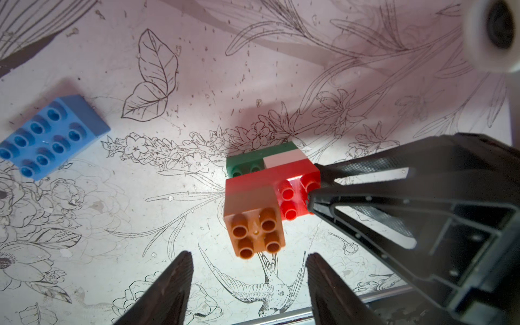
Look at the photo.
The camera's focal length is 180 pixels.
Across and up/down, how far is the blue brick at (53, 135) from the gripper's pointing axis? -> Left: 0.142 m; up: 0.044 m.
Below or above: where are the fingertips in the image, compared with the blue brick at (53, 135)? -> Below.
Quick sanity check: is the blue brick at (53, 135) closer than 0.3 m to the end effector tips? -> Yes.
